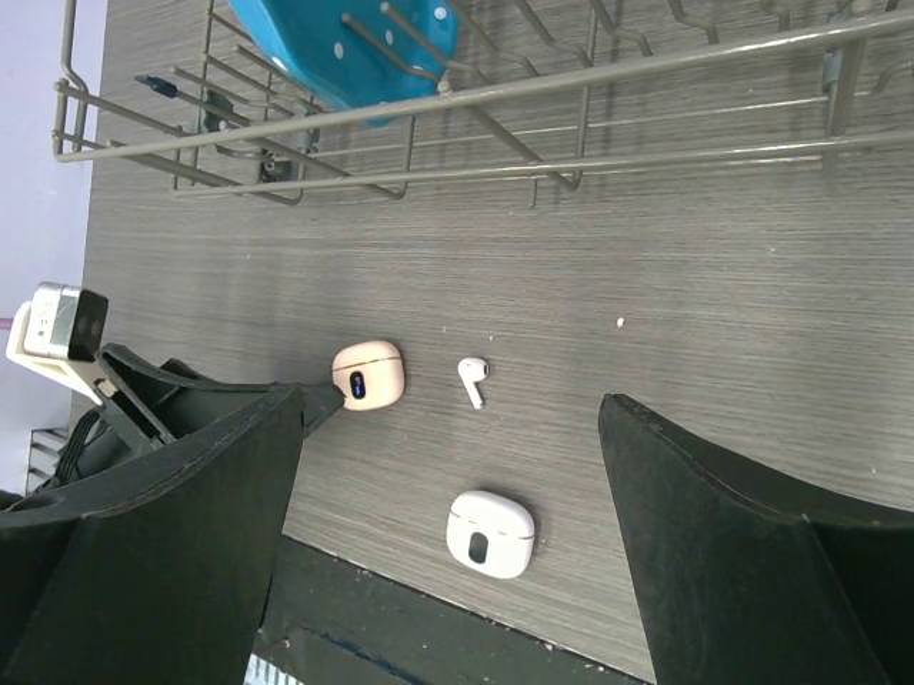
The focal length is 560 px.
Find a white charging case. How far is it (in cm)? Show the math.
Pixel: (490, 528)
Endpoints: (448, 520), (532, 548)
Size in the image = √((532 − 448)² + (548 − 520)²) = 89 px
Real size ≈ 5.2 cm
Depth = focal length × real size / size in the image = 560 × 5.2 / 89 = 32.7 cm
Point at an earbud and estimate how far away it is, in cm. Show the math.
Pixel: (474, 370)
Endpoints: (473, 357), (473, 406)
Size in the image = 406 − 357 = 49 px
Real size ≈ 3.1 cm
Depth = focal length × real size / size in the image = 560 × 3.1 / 49 = 35.4 cm
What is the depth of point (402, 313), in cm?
38.1
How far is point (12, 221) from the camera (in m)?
0.592
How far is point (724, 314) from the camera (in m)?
0.280
